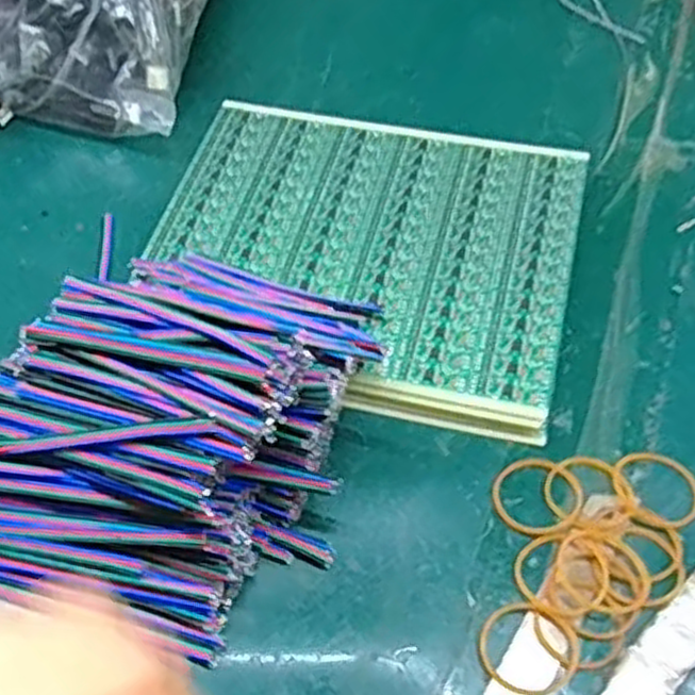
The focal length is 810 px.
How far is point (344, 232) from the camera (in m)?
0.387
